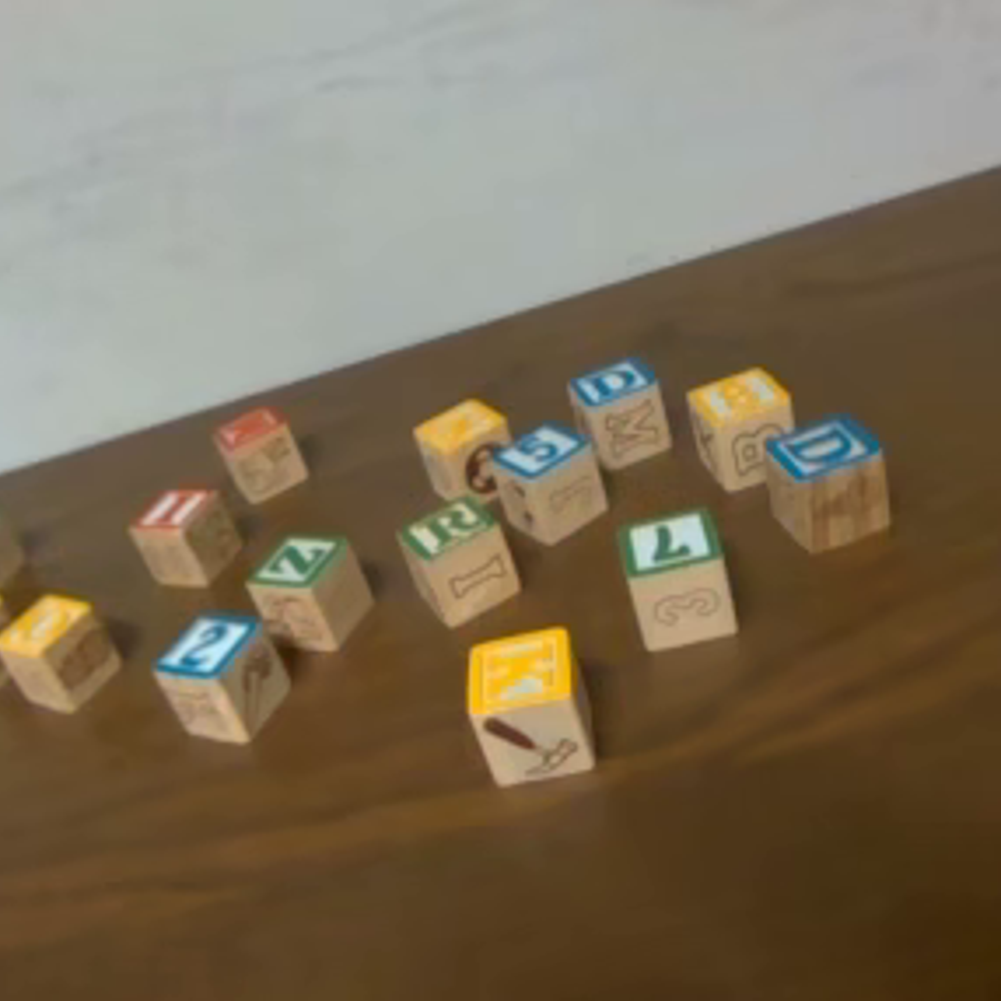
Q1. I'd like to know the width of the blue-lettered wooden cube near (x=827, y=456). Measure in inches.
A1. About 1.5 in, judging by the image.

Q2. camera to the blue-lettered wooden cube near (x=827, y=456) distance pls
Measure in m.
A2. Roughly 0.371 m.

